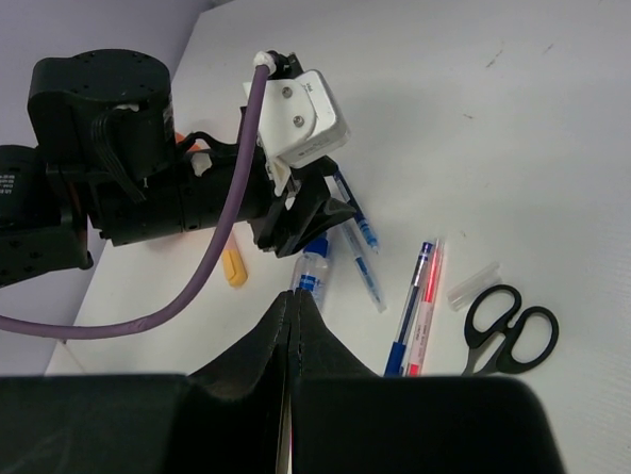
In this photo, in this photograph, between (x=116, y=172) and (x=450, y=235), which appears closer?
(x=116, y=172)

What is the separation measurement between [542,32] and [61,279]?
813mm

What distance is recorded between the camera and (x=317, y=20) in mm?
559

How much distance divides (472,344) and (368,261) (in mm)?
118

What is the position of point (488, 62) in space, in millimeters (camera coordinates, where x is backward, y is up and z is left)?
(-365, 151, -150)

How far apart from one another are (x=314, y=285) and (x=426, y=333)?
0.371 feet

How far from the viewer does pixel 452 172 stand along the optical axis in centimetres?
35.3

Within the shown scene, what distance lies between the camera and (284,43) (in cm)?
59.4

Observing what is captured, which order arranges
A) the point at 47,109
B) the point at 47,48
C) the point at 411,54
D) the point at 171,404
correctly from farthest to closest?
1. the point at 47,48
2. the point at 411,54
3. the point at 47,109
4. the point at 171,404

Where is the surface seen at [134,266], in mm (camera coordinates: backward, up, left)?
(-671, -48, 292)

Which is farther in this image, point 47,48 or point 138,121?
point 47,48

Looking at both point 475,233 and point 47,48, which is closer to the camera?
point 475,233

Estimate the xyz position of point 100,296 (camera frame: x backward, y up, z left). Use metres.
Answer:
(-0.721, -0.104, 0.374)

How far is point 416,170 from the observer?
0.378 metres

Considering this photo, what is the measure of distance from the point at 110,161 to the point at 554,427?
29.8 cm

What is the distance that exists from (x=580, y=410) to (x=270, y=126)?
0.244 m

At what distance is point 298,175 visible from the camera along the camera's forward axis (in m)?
0.276

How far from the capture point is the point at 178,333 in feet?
1.748

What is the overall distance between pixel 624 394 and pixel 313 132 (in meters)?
0.228

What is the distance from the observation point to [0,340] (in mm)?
711

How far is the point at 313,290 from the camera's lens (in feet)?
1.266

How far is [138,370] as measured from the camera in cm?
56.4

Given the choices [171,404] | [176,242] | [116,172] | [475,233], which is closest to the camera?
[171,404]
